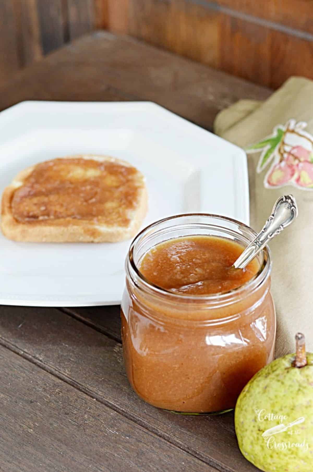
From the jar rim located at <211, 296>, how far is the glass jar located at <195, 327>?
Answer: ~22 mm.
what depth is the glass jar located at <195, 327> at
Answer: ~532 mm.
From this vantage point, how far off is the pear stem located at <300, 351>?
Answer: ~515 mm.
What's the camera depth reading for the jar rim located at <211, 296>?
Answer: ~522 mm.
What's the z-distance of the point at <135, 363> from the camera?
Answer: ~562 mm.
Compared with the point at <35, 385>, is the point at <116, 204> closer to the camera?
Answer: No.
